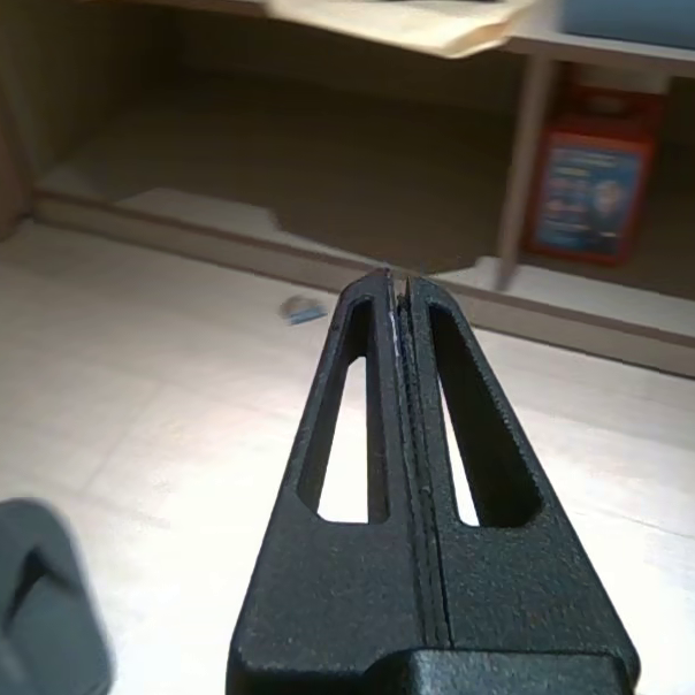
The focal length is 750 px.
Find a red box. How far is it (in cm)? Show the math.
Location: (606, 124)
Endpoints: (573, 258), (612, 90)
Apparent span = √((612 − 573)² + (258 − 90)²) = 172 px
Physical span ≈ 22.6 cm
Depth = focal length × physical span ÷ apparent span = 750 × 22.6 ÷ 172 = 98.5 cm
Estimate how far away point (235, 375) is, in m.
1.009
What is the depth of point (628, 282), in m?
1.008
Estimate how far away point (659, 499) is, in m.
0.874
